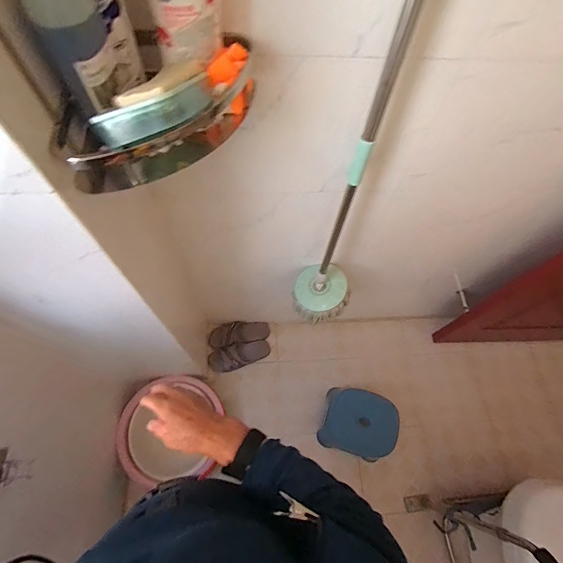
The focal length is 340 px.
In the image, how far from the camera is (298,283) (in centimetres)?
107.1

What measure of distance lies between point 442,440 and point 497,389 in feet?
1.043

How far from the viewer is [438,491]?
1.368 meters

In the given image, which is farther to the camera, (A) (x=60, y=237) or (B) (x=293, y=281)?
(B) (x=293, y=281)

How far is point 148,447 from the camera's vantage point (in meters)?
1.498

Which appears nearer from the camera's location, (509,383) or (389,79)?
(389,79)

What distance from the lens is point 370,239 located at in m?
1.005

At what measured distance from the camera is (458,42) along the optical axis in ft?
1.615

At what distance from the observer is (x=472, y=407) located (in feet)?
4.763

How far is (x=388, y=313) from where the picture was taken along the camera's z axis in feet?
5.270

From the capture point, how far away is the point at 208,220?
89.3 cm

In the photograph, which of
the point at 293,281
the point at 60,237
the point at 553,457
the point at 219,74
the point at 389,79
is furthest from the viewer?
the point at 553,457

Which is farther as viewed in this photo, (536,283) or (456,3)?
(536,283)

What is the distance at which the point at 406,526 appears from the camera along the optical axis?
1279 mm

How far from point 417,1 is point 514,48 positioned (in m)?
0.214

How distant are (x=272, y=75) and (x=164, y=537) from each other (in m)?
0.613

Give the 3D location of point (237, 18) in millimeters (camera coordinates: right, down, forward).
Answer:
(-58, -348, 451)

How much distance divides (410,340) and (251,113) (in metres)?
1.331

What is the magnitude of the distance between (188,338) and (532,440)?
1.397 meters

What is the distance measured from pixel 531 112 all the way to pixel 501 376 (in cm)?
116.1

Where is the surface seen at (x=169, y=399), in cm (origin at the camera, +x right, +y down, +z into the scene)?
(-16.5, 17.4, 50.1)

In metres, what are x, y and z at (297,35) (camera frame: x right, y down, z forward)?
(0.022, -0.349, 0.482)

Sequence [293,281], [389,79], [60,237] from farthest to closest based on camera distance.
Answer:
1. [293,281]
2. [60,237]
3. [389,79]
